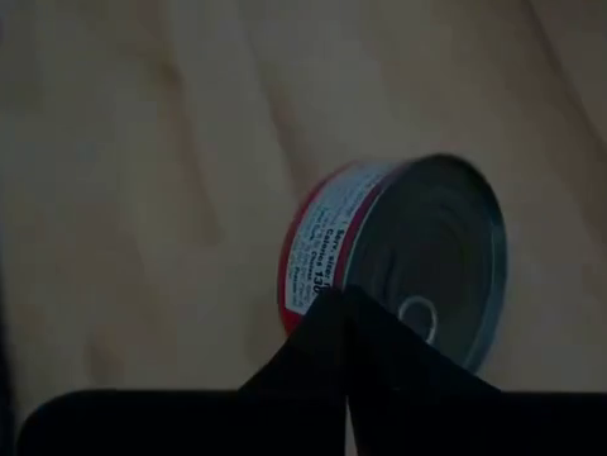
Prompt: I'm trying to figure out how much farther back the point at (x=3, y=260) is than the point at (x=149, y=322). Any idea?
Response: about 3.3 cm

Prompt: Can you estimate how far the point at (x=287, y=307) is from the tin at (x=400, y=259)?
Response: about 3.6 cm

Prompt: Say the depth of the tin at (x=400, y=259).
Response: about 12.2 cm

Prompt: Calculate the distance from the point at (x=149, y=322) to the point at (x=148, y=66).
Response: about 15.4 cm

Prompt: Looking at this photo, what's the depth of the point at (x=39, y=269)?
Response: about 24.4 cm

